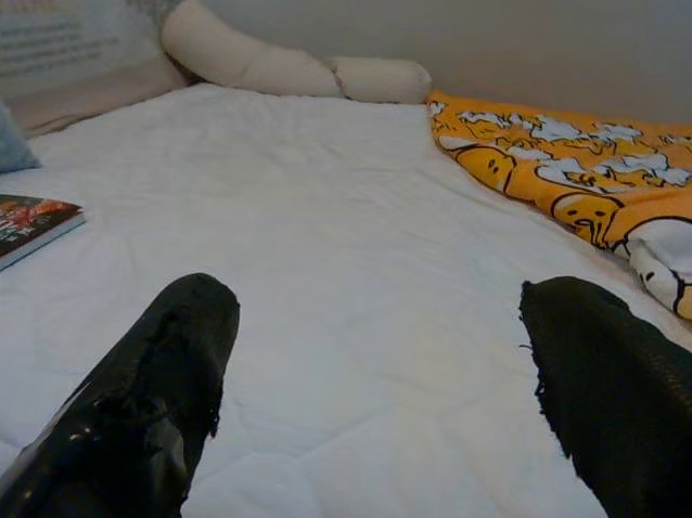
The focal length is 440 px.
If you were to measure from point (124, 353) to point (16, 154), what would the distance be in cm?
76.8

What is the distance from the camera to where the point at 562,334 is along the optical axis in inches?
3.42

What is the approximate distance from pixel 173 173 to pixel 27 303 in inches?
13.34

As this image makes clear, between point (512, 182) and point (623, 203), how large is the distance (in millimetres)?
179

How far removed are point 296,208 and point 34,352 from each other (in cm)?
35.6

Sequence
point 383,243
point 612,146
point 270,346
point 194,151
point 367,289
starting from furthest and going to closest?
point 612,146 > point 194,151 > point 383,243 > point 367,289 > point 270,346

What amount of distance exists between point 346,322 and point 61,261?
1.029ft

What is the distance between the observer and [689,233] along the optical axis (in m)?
0.501

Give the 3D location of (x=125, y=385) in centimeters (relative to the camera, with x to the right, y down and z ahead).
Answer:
(-3.1, 1.8, 6.1)

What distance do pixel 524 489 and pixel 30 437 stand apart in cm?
34.9

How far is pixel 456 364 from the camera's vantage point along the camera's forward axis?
389 millimetres

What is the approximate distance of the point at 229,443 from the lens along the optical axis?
12.63 inches

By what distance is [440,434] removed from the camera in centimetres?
33.1

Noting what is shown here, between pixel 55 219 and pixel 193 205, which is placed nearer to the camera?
pixel 55 219

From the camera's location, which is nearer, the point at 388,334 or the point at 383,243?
the point at 388,334

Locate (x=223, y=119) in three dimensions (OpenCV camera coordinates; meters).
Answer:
(-0.270, -0.306, 0.974)

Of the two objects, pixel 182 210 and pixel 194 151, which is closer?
pixel 182 210

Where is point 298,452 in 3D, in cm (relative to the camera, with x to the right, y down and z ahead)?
(-3.4, 13.9, 31.8)

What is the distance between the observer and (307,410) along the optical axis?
1.123ft

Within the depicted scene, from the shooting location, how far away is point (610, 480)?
72mm

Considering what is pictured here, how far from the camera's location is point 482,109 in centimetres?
117.0

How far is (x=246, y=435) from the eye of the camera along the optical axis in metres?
0.326

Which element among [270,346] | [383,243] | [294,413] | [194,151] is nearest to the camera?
[294,413]
